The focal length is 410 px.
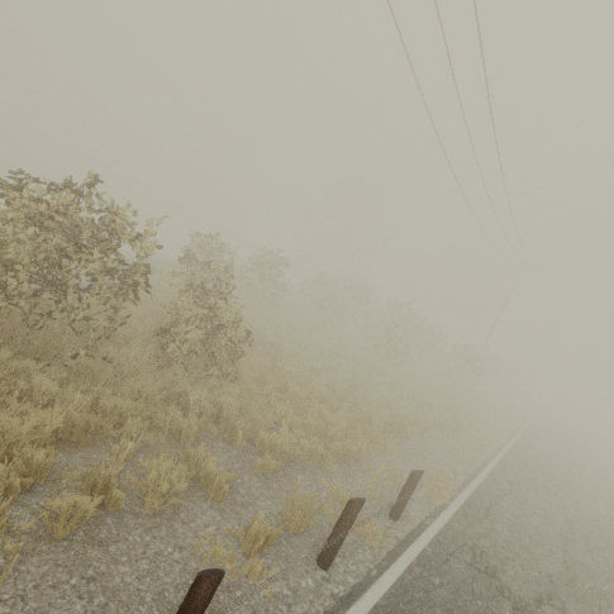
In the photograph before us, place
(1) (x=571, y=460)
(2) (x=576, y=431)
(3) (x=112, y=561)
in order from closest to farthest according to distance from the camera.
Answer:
(3) (x=112, y=561) → (1) (x=571, y=460) → (2) (x=576, y=431)

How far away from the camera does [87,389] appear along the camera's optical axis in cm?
686

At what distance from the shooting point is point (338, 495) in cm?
737

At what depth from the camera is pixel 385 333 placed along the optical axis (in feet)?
73.3

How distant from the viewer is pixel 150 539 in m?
4.86

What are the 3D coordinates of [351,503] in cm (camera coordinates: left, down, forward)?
(-62, 258, 553)

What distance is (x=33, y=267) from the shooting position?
6994 millimetres

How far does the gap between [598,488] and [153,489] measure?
20123mm

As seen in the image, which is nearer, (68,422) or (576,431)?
(68,422)

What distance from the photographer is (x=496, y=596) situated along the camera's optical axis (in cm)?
641

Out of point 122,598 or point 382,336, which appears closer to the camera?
point 122,598

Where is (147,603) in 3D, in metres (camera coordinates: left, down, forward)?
(1.46, 2.77, 4.18)

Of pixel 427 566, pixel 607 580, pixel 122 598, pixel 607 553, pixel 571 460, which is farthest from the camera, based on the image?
pixel 571 460

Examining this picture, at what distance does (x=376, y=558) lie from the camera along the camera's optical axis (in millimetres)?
6253

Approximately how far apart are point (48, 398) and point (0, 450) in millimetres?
1664

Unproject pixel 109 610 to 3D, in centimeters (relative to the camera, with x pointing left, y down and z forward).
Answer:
(171, 267, 397)

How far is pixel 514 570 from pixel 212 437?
600 cm

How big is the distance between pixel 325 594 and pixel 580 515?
11397mm

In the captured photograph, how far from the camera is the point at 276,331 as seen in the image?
52.8 ft

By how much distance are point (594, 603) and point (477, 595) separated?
335cm

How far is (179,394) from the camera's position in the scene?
27.3ft

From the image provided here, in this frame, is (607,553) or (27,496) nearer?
(27,496)

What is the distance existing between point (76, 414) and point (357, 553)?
4.46m
